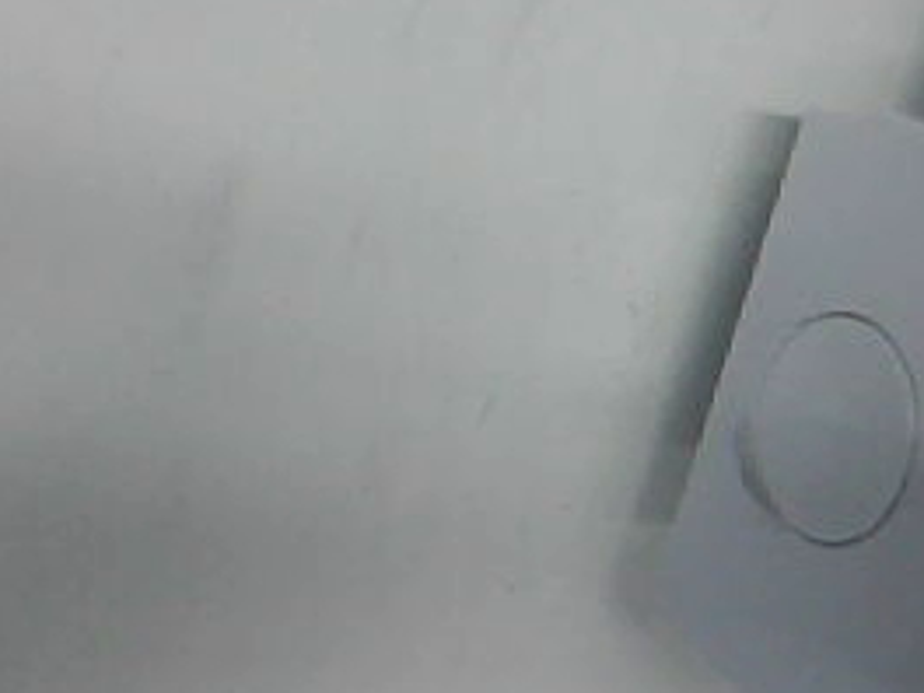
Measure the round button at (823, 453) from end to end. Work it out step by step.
Real size ≈ 3.6 cm
Edges: (783, 523), (888, 341)
Apparent size = √((888 − 783)² + (523 − 341)²) = 210 px
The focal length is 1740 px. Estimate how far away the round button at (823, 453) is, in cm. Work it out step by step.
Distance = focal length × real size / apparent size = 1740 × 3.6 / 210 = 29.8 cm
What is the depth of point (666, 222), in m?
0.306
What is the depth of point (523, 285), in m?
0.297
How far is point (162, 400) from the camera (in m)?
0.272
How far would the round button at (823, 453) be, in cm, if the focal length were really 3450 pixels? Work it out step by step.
Distance = focal length × real size / apparent size = 3450 × 3.6 / 210 = 59.1 cm
